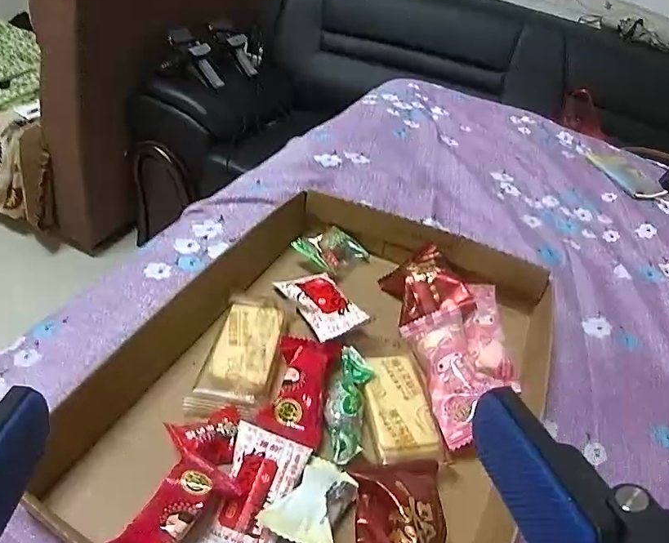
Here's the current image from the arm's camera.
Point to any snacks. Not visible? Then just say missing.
(316, 413)
